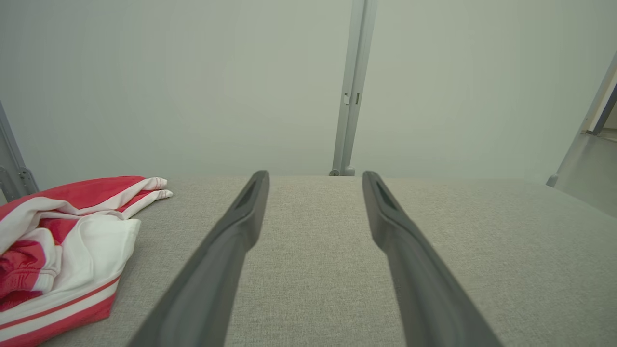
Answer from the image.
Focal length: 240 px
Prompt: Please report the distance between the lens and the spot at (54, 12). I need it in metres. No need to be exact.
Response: Measured from the camera, the spot at (54, 12) is 0.54 m away.

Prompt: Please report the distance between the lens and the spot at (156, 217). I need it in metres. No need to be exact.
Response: Measured from the camera, the spot at (156, 217) is 0.33 m away.

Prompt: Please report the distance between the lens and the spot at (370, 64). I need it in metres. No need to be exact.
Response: Measured from the camera, the spot at (370, 64) is 0.72 m away.

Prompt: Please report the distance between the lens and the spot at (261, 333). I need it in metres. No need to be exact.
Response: Measured from the camera, the spot at (261, 333) is 0.21 m away.

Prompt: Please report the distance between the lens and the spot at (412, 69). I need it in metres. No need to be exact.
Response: Measured from the camera, the spot at (412, 69) is 0.74 m away.

